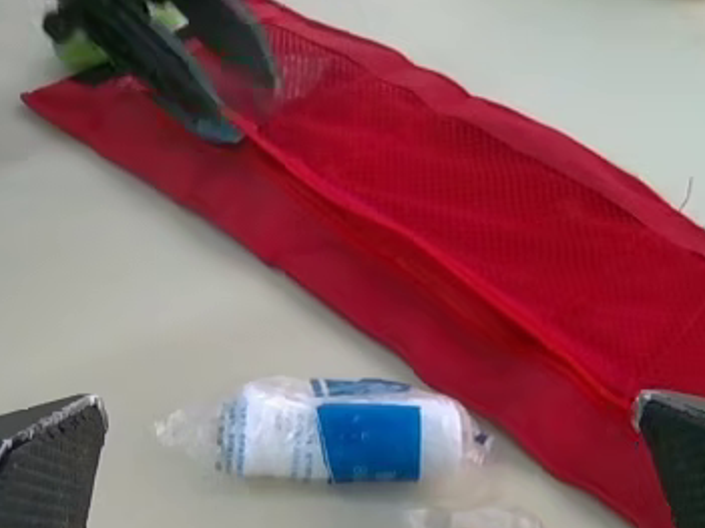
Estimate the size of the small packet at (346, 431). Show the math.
Real size ≈ 13.0 cm
Endpoints: (157, 427), (484, 434)
Size in pixels = √((484 − 157)² + (434 − 427)²) = 327 px
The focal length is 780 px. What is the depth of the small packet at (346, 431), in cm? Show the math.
Distance from the camera = focal length × real size / size in pixels = 780 × 13.0 / 327 = 31.0 cm
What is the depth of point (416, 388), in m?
0.300
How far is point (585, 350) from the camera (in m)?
0.332
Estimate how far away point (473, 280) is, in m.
0.352
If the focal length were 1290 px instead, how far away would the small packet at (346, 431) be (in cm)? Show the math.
Distance from the camera = focal length × real size / size in pixels = 1290 × 13.0 / 327 = 51.3 cm
